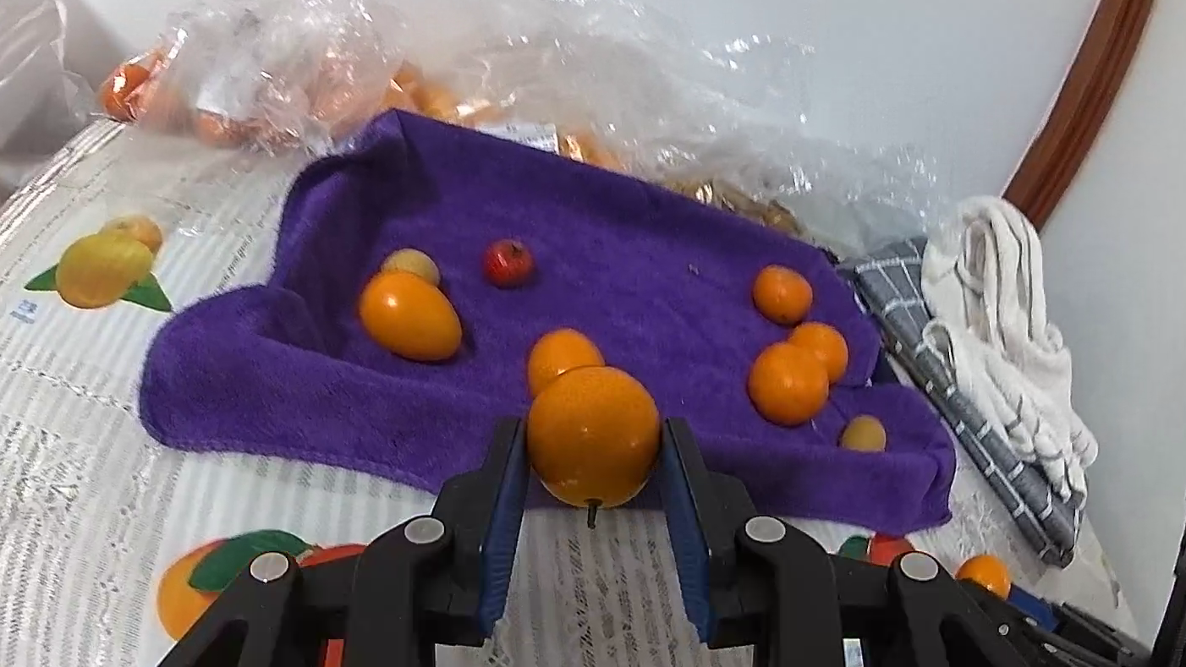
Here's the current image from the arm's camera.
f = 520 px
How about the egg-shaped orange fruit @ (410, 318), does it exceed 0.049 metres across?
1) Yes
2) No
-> 2)
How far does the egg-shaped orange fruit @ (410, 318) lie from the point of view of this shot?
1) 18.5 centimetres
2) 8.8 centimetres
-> 1)
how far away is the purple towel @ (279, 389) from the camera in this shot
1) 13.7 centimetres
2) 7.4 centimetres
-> 1)
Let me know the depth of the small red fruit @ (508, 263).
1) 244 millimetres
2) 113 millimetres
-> 1)
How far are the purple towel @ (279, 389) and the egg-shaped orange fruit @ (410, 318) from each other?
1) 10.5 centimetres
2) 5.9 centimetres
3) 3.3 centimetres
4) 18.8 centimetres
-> 2)
